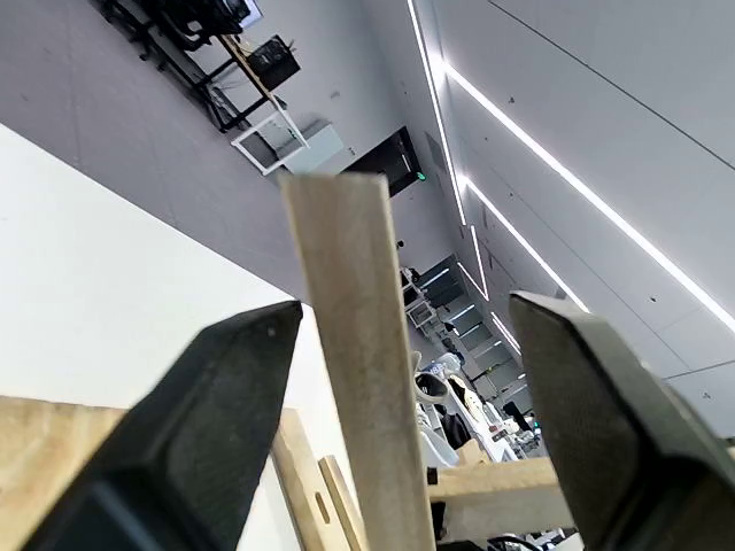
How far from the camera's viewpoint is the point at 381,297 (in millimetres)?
85

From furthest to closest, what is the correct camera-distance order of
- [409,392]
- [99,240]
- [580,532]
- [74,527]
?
1. [99,240]
2. [409,392]
3. [580,532]
4. [74,527]

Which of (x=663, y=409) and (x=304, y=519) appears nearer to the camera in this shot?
(x=663, y=409)

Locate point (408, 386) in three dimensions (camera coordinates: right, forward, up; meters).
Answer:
(0.008, 0.099, -0.026)

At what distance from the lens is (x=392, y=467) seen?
105 millimetres

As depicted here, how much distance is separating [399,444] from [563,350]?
0.057 meters

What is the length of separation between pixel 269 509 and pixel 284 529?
2.4 cm

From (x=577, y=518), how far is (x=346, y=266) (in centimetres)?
7.1

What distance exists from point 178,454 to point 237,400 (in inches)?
0.63

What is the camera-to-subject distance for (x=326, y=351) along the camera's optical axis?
0.092m

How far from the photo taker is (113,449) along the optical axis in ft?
0.164

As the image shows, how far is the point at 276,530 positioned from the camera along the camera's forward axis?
12.41 inches

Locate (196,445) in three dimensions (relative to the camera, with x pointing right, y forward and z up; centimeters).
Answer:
(-3.0, 5.7, -2.5)

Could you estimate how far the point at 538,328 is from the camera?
8.0 cm

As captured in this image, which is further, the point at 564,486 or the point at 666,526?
the point at 564,486

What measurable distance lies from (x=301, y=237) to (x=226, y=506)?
57 millimetres

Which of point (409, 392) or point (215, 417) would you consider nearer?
point (215, 417)

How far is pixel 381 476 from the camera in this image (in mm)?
106

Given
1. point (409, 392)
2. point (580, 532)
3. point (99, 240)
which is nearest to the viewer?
point (580, 532)

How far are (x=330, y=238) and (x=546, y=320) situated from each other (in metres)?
0.052

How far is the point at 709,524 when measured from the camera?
4.4 centimetres

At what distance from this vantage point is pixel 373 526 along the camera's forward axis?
11.2cm

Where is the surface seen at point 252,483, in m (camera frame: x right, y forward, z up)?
(-0.027, 0.075, -0.041)
